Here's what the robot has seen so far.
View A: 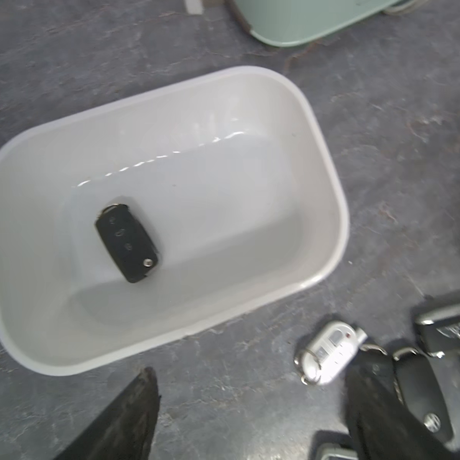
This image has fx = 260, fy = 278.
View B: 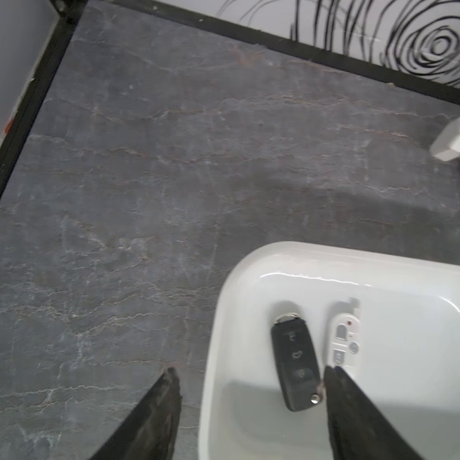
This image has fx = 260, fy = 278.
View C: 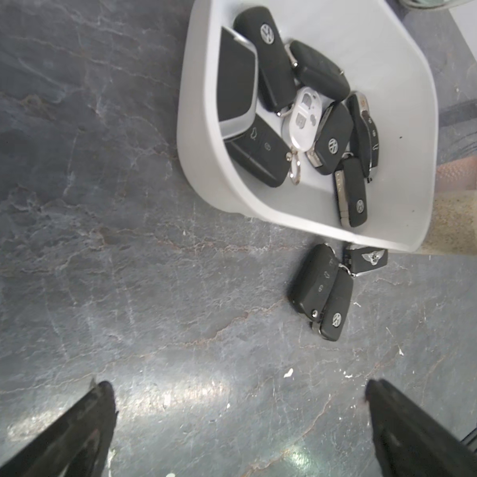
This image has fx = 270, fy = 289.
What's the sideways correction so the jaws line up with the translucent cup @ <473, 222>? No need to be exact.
22 centimetres to the right
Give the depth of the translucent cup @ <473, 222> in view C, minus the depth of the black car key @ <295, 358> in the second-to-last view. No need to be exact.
4 centimetres
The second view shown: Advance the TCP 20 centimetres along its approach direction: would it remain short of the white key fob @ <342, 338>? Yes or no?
No
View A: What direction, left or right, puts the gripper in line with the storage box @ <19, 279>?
Left
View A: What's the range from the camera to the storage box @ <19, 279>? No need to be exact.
Around 19 centimetres
